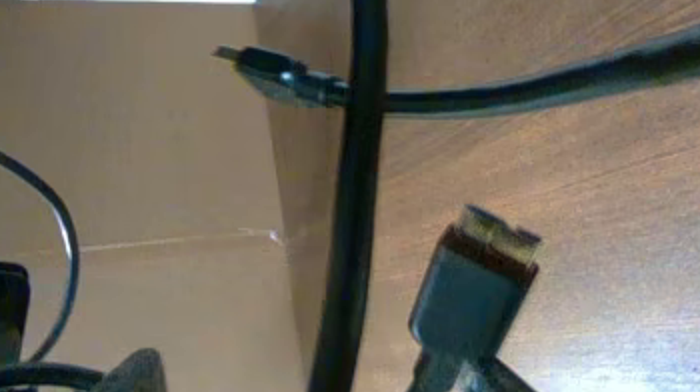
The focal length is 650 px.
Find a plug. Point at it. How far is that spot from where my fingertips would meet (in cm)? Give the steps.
Where the fingertips would meet: at (319, 385), depth ≈ 9.5 cm
Plug: at (483, 269), depth ≈ 10.0 cm
Forward = object depth - fingertip depth = 10.0 - 9.5 = 0.5 cm
Right of the fingertips ≈ 2.5 cm
Down from the fingertips ≈ -1.6 cm
Straight-line distance = sqrt(forward^2 + right^2 + down^2) = sqrt(0.5^2 + 2.5^2 + (-1.6)^2) = 3.0 cm
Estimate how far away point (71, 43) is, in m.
1.028
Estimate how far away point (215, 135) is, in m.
1.062
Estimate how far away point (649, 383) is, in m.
0.421
